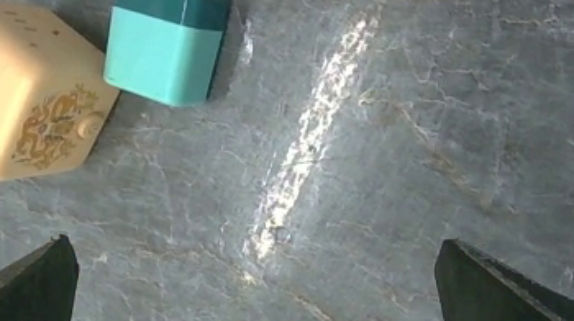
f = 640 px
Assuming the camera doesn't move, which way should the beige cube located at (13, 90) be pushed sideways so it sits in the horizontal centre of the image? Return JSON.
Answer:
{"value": "right"}
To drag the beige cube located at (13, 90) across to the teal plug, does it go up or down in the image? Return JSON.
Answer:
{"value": "up"}
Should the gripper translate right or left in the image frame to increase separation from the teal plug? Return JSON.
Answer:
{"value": "right"}
